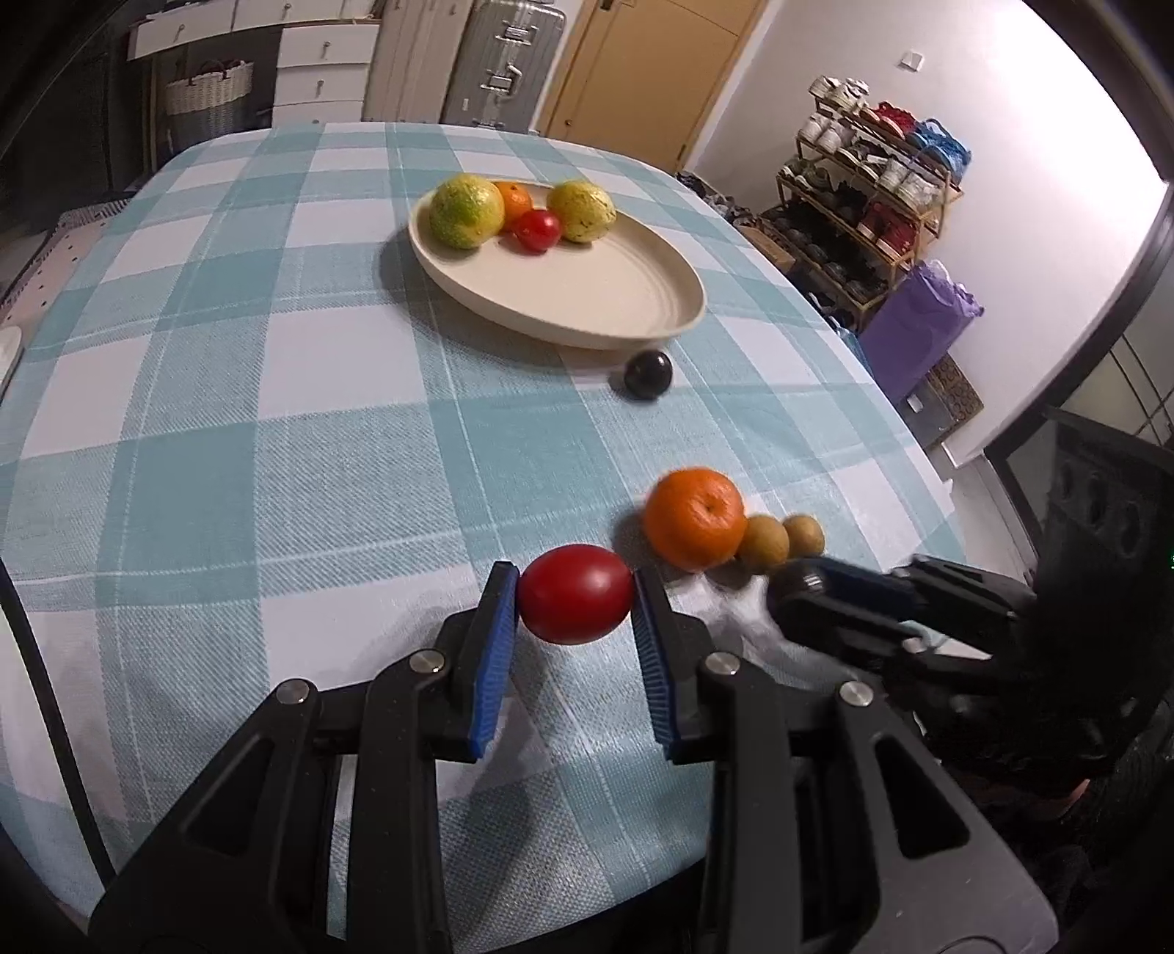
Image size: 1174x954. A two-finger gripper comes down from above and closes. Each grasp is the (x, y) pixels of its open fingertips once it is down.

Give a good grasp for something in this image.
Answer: [[630, 473], [732, 586]]

